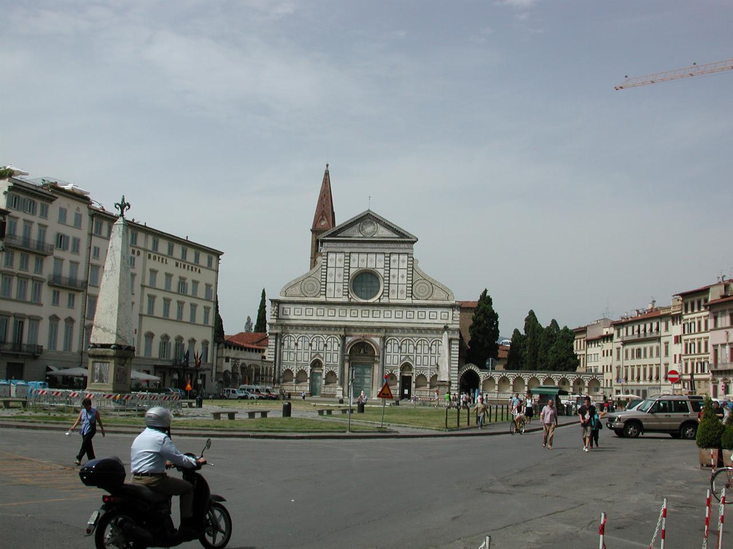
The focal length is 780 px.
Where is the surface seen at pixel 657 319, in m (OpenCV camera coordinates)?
(29.55, 4.63, 79.69)

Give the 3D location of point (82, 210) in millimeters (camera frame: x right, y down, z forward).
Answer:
(-21408, -4851, 59000)

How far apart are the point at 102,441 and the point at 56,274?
3899 centimetres

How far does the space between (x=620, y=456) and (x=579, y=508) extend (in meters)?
10.2

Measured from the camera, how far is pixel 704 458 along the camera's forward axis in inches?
712

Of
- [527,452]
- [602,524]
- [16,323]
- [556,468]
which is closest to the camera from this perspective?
[602,524]

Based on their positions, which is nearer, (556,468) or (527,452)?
(556,468)

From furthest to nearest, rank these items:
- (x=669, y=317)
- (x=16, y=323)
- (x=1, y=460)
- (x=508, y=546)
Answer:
(x=669, y=317) > (x=16, y=323) > (x=1, y=460) > (x=508, y=546)

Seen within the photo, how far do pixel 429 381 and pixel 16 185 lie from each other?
4235cm

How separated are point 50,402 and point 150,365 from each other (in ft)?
112

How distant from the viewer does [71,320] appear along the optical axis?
5769 centimetres

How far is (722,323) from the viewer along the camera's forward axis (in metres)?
63.9

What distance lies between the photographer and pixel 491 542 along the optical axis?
9062 millimetres

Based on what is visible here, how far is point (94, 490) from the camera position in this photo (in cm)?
1212

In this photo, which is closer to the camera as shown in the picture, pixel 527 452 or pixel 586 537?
pixel 586 537

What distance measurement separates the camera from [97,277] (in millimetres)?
60531

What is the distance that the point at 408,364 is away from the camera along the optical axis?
78.1 metres

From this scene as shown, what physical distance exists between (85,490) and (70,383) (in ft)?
150

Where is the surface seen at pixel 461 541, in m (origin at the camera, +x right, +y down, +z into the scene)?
(1.12, 3.13, 9.16)

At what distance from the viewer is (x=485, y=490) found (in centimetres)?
1380

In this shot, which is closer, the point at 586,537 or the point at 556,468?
the point at 586,537

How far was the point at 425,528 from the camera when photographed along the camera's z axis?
1001cm

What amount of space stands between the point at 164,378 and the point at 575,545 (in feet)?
204
